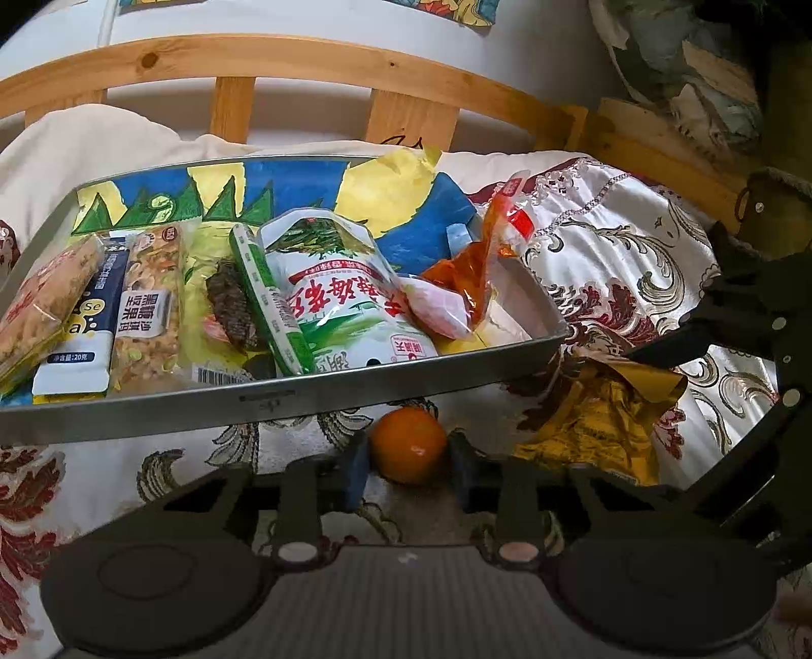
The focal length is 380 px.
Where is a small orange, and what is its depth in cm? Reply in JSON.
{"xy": [407, 440], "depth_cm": 14.3}
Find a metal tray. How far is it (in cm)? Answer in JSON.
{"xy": [111, 417], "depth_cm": 12.4}
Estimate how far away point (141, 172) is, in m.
0.249
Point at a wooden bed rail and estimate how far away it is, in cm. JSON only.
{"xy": [418, 97], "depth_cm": 39.0}
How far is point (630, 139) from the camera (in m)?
0.447
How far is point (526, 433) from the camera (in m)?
0.187
